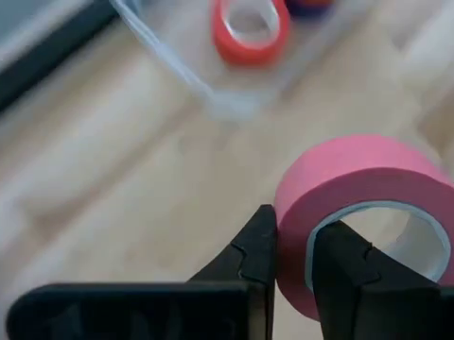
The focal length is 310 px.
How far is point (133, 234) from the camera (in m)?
0.237
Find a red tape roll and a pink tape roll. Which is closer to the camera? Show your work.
Red tape roll: pixel (246, 53), depth ≈ 23.5 cm
Pink tape roll: pixel (359, 173), depth ≈ 8.4 cm
Depths: 8.4 < 23.5
Closer: pink tape roll
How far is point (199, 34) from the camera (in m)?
0.259
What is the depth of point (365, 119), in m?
0.272
